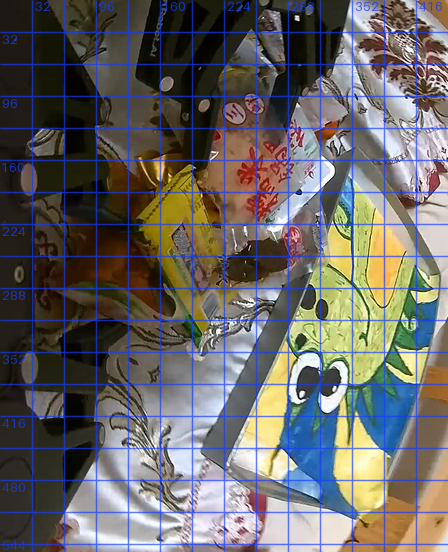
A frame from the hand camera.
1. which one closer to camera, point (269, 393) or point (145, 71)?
point (145, 71)
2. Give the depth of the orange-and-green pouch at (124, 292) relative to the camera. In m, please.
about 0.131 m
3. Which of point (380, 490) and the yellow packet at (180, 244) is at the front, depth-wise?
the yellow packet at (180, 244)
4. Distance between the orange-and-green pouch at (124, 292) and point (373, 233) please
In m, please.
about 0.336 m
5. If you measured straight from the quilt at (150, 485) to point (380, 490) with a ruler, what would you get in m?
about 0.271 m
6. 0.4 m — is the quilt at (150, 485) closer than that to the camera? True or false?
true
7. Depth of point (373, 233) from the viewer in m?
about 0.369 m
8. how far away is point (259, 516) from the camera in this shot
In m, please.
about 0.225 m
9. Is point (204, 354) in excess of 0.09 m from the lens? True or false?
true
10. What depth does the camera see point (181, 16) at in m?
about 0.090 m
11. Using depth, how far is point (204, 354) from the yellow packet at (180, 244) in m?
about 0.087 m
